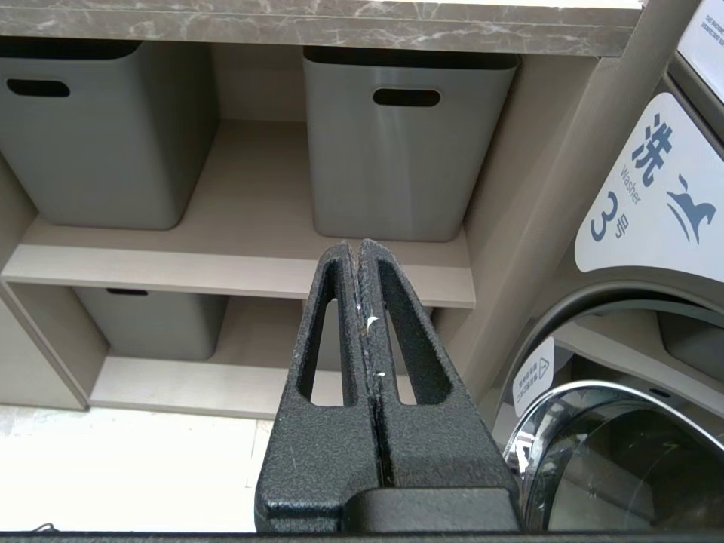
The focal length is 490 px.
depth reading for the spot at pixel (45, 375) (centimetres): 87.6
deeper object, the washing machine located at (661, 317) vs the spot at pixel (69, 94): spot at pixel (69, 94)
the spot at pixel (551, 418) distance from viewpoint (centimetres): 49.5
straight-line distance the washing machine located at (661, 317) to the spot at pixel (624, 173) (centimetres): 10.9
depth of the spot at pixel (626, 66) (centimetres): 41.8
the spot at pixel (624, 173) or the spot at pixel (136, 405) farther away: spot at pixel (136, 405)
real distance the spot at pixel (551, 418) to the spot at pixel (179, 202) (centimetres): 60.4
